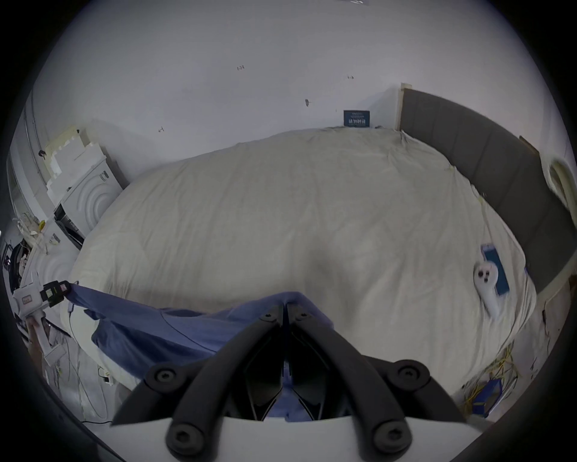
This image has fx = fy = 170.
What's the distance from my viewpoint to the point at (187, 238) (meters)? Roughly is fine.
It's about 0.42 meters away.
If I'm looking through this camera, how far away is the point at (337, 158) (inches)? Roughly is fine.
The camera is 23 inches from the point at (337, 158).
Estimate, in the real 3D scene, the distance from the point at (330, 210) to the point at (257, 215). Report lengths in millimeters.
My estimate is 186 millimeters.
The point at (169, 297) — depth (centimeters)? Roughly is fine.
31 centimeters.
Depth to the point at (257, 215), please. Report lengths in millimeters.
I'd say 439 millimeters.
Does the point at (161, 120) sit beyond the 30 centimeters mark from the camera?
Yes.
